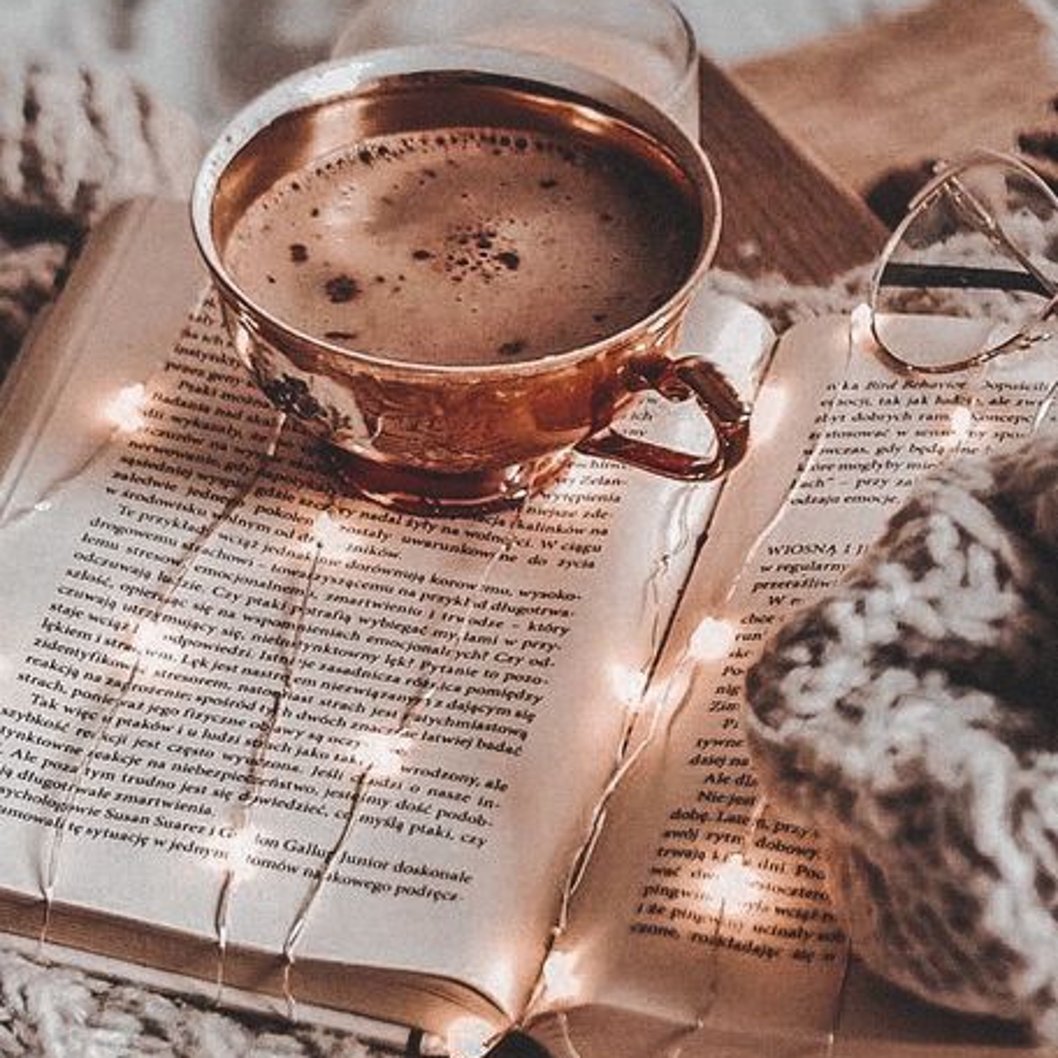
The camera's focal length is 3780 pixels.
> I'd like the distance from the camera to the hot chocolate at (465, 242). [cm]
80.9
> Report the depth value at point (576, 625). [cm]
78.7
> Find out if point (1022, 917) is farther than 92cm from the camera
no
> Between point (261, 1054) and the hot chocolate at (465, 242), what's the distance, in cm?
19.5
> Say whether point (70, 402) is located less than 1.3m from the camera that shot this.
yes
